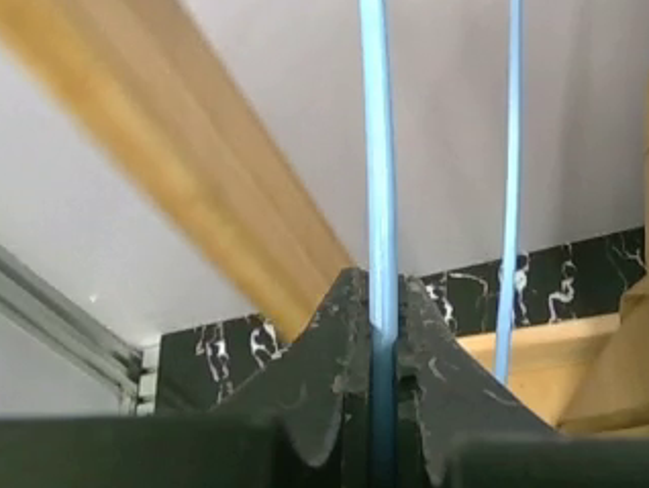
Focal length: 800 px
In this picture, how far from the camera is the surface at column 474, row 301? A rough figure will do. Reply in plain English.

Along the camera's viewing axis, the surface at column 474, row 301 is 27 inches out.

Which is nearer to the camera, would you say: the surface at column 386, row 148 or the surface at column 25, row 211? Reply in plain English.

Out of the surface at column 386, row 148 and the surface at column 25, row 211, closest to the camera is the surface at column 386, row 148.

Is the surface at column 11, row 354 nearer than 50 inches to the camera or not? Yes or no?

yes

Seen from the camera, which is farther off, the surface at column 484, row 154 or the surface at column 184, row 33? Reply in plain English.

Of the pair the surface at column 484, row 154 and the surface at column 184, row 33, the one farther out is the surface at column 484, row 154.

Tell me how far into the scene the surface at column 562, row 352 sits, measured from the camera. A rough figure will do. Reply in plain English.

In camera coordinates, the surface at column 562, row 352 has a depth of 24 inches.

